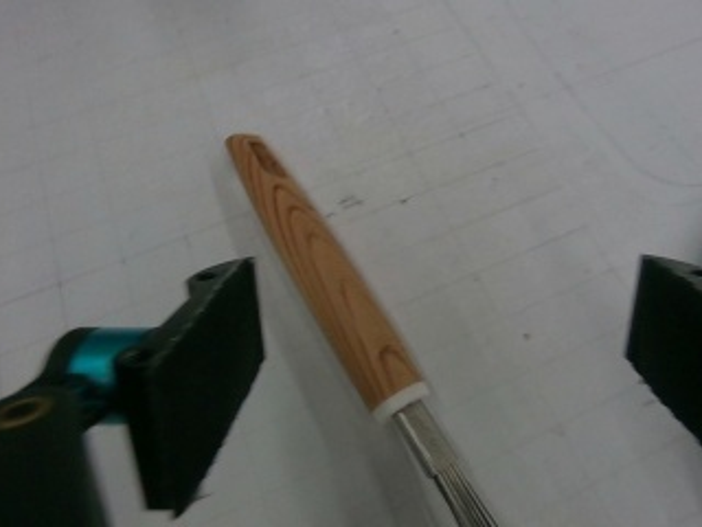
What's the minimum gripper opening that fits around the wooden handle? No need to be exact.

0.02 m

